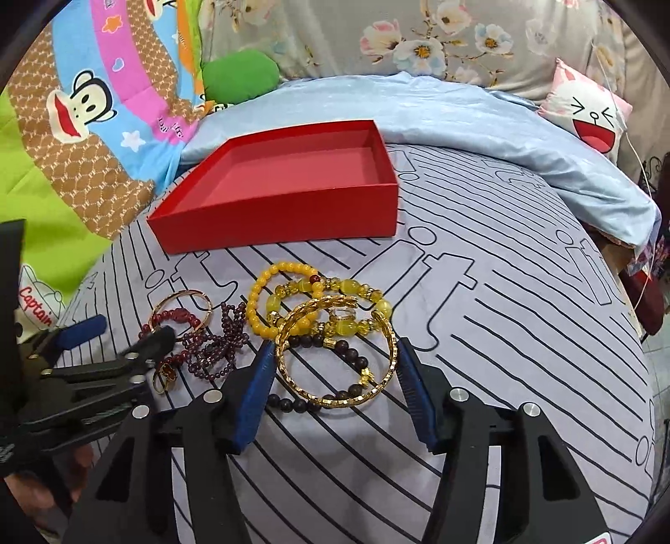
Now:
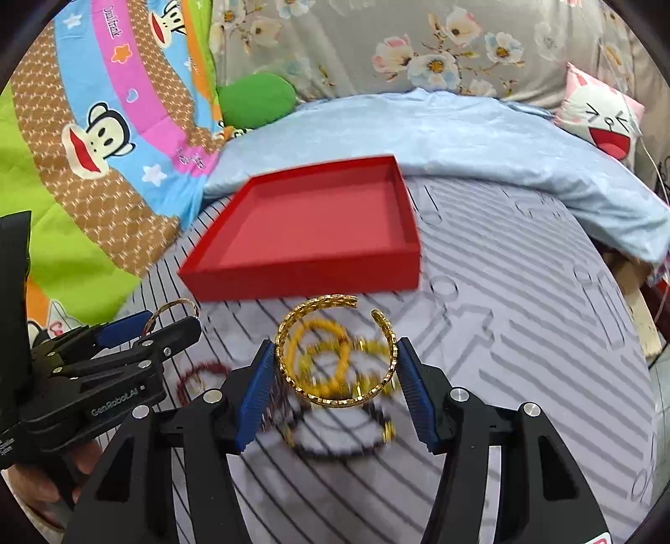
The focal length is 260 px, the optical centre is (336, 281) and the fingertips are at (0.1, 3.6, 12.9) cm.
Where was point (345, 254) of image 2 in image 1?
[320, 189]
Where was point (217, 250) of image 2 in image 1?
[192, 201]
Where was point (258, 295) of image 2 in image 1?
[229, 243]
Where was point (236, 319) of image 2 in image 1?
[204, 266]
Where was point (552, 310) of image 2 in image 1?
[536, 265]
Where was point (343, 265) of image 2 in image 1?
[318, 202]
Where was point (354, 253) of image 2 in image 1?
[330, 188]
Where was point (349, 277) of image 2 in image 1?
[324, 218]
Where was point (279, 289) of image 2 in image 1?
[250, 233]
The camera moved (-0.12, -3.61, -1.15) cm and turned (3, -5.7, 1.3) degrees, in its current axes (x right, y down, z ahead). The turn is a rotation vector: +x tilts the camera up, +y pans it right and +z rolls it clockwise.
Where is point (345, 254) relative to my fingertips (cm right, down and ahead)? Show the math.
In image 1: (320, 189)
Lens distortion: small
Without the rotation = (320, 189) rotated by (-3, 5.7, -1.3) degrees = (344, 204)
Parallax in y = 204 - 254 = -50 px
Pixels from centre = 204 - 281 = -77 px
Depth = (focal length × move down - pixels from centre × move ahead) / parallax = (260 × (-3.61) - (-77) × (-1.15)) / (-50) = (-938.6 - 88.55) / (-50) = -1027.15 / (-50) = 20.5 cm
Right of the camera = (x - centre x) × depth / focal length = (345 - 336) × 20.5 / 260 = 0.7 cm
Down from the camera = (y - centre y) × depth / focal length = (254 - 281) × 20.5 / 260 = -2.1 cm
Offset = (right, down, depth) - fingertips = (0.7, -2.1, 20.5) - (0.1, 3.6, 12.9) = (0.6, -5.7, 7.6) cm
If I closed now, would that point be between the fingertips? no
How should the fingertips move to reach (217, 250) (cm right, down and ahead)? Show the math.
In image 1: (192, 201)
Lens distortion: too large to triangulate
Depth ≈ 31.4 cm
Right of the camera ≈ -15.5 cm
Down from the camera ≈ -4.1 cm
Offset = (right, down, depth) - fingertips = (-15.5, -4.1, 31.4) - (0.1, 3.6, 12.9) = (-15.6, -7.7, 18.5) cm
If I closed now, would that point be between the fingertips? no
